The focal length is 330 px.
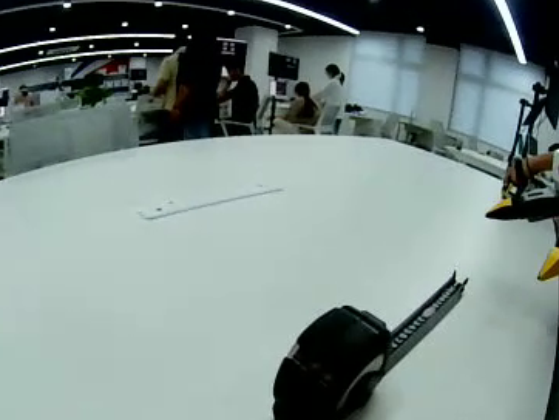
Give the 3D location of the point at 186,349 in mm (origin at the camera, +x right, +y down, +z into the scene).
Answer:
(-81, 117, 253)

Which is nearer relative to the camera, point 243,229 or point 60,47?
point 243,229

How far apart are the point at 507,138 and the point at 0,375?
6.29 m

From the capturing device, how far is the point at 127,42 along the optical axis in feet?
20.32

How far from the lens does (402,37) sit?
226.98 inches

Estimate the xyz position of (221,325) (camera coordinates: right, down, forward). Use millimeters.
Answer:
(-54, 106, 288)

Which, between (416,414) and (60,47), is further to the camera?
(60,47)

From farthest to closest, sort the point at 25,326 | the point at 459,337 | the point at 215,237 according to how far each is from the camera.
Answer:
the point at 215,237, the point at 459,337, the point at 25,326

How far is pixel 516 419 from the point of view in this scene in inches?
7.60

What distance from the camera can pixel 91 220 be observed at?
481 millimetres

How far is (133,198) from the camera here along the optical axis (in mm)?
579

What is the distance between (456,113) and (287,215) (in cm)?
608.8

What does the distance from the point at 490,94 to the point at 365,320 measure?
6316 mm

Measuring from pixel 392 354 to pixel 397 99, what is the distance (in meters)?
6.72

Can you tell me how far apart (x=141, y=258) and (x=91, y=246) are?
0.296 feet

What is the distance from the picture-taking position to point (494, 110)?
4736mm

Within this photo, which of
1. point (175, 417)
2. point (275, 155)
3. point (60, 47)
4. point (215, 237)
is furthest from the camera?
point (60, 47)

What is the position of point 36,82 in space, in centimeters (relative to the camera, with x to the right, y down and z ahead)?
(-495.7, -304.1, 516.9)

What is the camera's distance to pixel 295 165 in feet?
2.98

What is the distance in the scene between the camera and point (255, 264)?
39.4 cm

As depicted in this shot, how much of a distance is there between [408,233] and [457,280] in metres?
0.15

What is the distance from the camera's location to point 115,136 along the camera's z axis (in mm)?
1045

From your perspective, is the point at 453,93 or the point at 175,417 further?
the point at 453,93
